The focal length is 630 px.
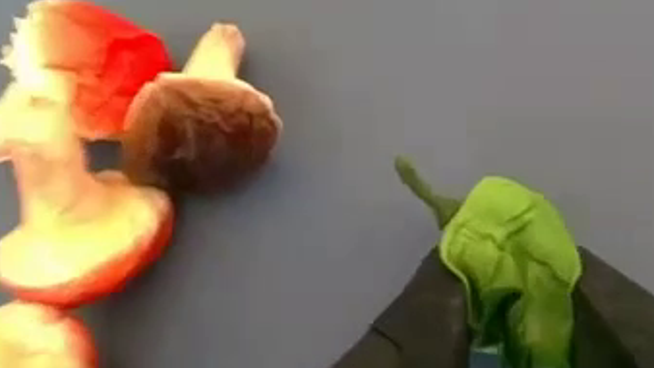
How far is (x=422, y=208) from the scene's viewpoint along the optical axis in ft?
0.379

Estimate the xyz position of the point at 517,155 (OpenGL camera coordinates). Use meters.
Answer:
(0.036, 0.005, -0.116)

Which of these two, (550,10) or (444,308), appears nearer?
(444,308)

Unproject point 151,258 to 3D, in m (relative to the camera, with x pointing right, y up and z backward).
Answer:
(-0.029, -0.013, -0.115)

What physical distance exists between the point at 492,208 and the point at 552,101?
36 mm

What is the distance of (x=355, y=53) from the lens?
129 millimetres

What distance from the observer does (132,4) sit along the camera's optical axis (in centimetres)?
14.3

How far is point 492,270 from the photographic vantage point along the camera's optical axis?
0.295ft

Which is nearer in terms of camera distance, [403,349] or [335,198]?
[403,349]

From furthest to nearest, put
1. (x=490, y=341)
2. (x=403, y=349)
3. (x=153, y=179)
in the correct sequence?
1. (x=153, y=179)
2. (x=490, y=341)
3. (x=403, y=349)

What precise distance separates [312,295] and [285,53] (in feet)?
0.165

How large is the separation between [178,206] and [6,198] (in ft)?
0.111

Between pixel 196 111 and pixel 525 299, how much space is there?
60 millimetres

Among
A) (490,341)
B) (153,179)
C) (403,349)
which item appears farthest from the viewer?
(153,179)

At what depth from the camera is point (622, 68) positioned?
118 millimetres

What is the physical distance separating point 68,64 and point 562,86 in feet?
0.295

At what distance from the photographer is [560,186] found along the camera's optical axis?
11.2 cm

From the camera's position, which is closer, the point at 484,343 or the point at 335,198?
the point at 484,343

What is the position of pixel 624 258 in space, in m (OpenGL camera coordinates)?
(0.053, -0.013, -0.106)

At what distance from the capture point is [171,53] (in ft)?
0.449

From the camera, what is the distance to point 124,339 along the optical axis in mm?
117

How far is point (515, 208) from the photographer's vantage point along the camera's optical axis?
0.094 m
